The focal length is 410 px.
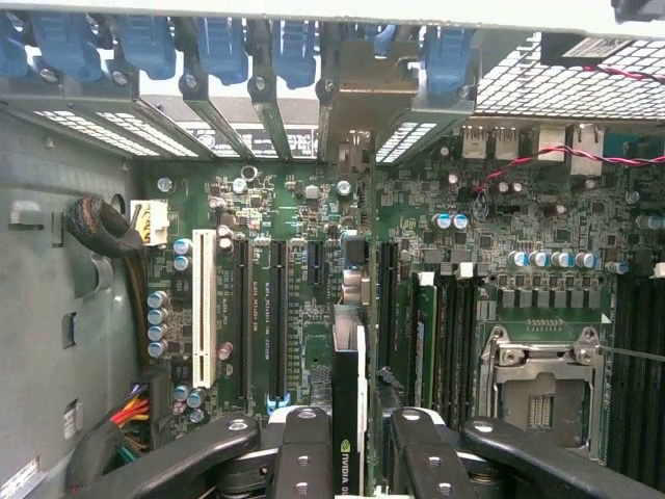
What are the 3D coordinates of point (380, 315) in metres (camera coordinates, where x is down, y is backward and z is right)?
(0.035, -0.233, 0.028)

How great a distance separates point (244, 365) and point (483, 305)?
0.142 m

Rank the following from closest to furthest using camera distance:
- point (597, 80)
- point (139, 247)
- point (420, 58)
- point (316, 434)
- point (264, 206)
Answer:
point (316, 434) → point (420, 58) → point (597, 80) → point (139, 247) → point (264, 206)

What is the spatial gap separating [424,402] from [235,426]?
0.156 meters

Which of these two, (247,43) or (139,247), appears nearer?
(247,43)

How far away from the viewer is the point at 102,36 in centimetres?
11.2

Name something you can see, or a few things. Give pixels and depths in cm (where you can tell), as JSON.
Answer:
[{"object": "gpu", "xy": [350, 385]}, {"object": "motherboard", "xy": [301, 218], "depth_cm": 23.2}]

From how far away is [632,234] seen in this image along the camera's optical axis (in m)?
0.240

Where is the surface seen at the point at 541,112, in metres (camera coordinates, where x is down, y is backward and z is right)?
(-0.067, -0.193, 0.100)

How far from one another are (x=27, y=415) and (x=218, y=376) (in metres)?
0.099

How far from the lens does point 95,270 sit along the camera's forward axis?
188mm

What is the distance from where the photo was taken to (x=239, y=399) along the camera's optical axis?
233 mm

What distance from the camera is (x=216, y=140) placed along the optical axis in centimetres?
18.2

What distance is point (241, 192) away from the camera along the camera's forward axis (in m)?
0.228

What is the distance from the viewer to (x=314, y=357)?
0.776 feet

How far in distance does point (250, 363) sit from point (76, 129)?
0.144 meters

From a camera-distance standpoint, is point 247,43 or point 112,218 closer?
point 247,43

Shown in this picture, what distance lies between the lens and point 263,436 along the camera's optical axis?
10.1 cm
